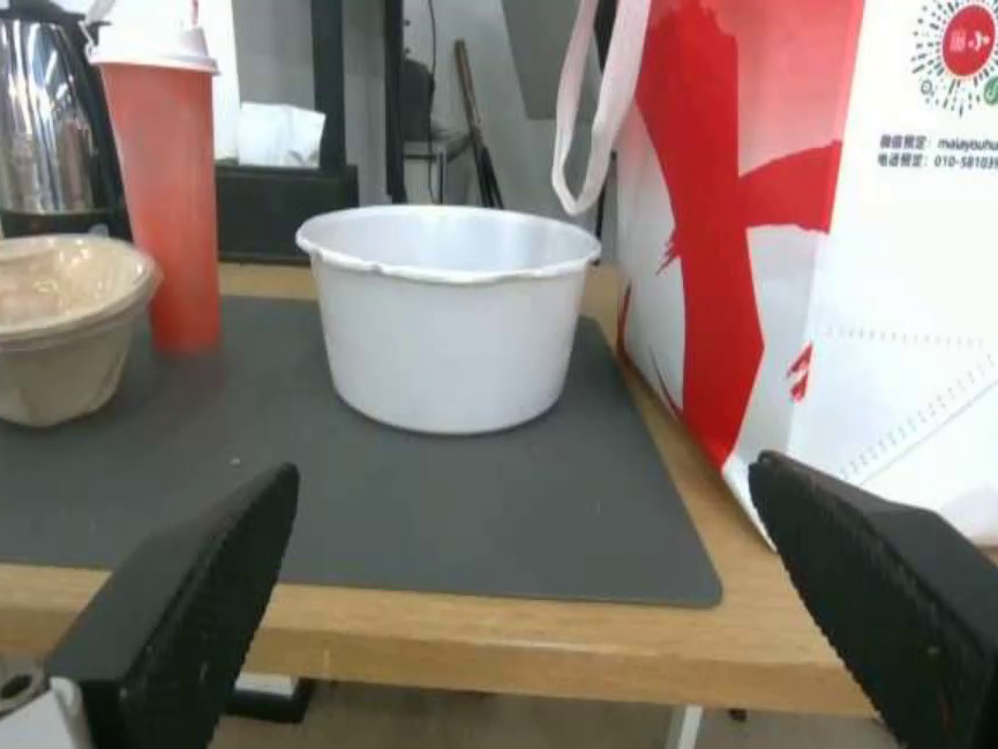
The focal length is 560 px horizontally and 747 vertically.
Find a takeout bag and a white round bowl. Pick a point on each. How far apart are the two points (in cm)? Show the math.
Takeout bag: pixel (834, 232), depth: about 26.5 cm
White round bowl: pixel (450, 312), depth: about 34.8 cm
Difference across the image: about 18.8 cm
Depth difference = 34.8 - 26.5 = 8.3 cm
Distance = sqrt(difference across the image^2 + depth difference^2) = sqrt(18.8^2 + 8.3^2) = 20.6 cm
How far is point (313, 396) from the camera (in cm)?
42.2
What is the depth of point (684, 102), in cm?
31.0
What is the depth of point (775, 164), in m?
0.275
